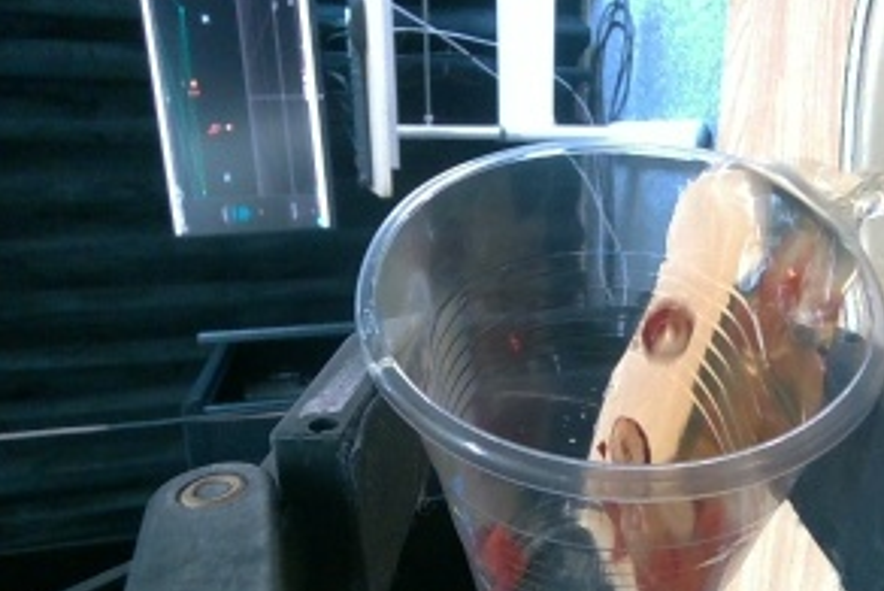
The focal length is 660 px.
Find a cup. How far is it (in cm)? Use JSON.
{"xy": [531, 265], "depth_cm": 12.2}
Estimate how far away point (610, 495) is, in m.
0.066
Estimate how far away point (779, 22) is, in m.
0.376
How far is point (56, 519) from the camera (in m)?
1.999
